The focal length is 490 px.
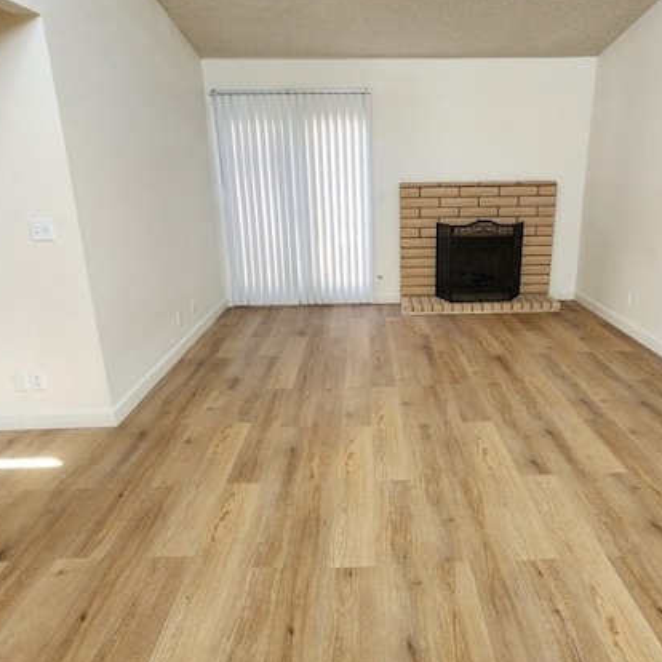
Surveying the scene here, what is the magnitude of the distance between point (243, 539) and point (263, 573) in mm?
199

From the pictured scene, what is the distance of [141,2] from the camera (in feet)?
11.3

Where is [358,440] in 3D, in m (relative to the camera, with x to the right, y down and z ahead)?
(0.16, 0.56, 2.45)

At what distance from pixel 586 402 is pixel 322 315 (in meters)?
2.70

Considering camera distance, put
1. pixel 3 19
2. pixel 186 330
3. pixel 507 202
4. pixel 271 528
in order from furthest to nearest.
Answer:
pixel 507 202 → pixel 186 330 → pixel 3 19 → pixel 271 528

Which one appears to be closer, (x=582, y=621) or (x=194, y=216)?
(x=582, y=621)

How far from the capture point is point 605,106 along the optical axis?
4284 millimetres

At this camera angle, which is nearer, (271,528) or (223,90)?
(271,528)

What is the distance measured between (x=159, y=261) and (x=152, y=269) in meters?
0.14

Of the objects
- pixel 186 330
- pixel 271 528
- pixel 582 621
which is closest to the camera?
pixel 582 621

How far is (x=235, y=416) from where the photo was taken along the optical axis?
2813 mm

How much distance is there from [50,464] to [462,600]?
6.52ft

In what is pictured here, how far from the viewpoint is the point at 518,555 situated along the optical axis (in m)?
1.60

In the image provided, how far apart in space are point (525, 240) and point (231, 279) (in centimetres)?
308

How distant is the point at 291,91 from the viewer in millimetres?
4796

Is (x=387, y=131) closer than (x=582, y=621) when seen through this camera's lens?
No

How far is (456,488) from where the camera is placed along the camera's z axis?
2.00 meters

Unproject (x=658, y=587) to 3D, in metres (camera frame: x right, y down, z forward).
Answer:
(1.04, 0.81, 1.42)

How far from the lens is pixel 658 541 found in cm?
160

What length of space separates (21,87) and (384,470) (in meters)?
2.31

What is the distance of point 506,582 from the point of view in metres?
1.50

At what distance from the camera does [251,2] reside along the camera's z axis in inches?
143

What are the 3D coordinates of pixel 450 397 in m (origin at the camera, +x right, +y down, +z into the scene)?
(0.73, 0.40, 2.87)
